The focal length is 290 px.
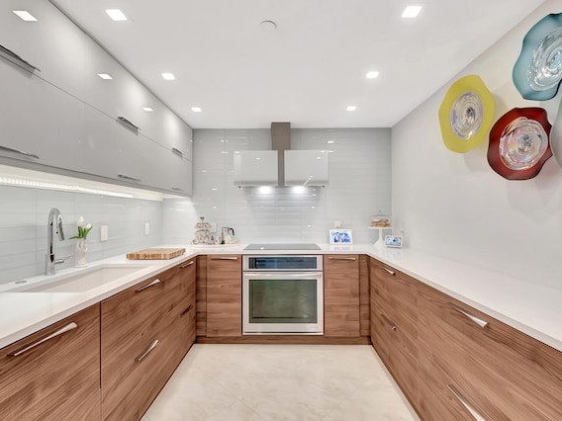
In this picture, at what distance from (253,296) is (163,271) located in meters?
1.06

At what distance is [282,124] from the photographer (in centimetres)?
325

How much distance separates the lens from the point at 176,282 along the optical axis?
7.57 ft

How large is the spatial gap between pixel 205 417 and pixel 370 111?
9.53 ft

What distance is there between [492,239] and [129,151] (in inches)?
97.7

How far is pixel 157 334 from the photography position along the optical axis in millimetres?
1957

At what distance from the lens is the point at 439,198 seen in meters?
2.37

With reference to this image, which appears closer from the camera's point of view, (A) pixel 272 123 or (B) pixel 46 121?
(B) pixel 46 121

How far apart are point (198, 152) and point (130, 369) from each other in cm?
250

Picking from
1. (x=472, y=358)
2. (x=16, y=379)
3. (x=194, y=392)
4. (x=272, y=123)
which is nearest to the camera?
(x=16, y=379)

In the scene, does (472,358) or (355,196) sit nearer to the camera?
(472,358)

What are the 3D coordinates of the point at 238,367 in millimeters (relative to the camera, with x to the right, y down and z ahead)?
(-349, 1307, 2401)

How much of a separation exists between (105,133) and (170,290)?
117 centimetres

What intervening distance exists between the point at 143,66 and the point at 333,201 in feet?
7.74

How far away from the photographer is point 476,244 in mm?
1915

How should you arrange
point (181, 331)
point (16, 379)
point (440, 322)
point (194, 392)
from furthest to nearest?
point (181, 331) → point (194, 392) → point (440, 322) → point (16, 379)

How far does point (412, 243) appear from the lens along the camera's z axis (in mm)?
2905

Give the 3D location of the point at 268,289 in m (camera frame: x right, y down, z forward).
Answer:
(-0.12, 0.77, 2.83)

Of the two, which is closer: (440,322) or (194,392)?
(440,322)

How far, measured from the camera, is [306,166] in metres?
3.17

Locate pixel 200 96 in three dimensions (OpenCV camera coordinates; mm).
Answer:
(-707, -1003, 2532)

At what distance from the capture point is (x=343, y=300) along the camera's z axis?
2806 mm

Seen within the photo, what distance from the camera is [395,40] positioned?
5.63ft
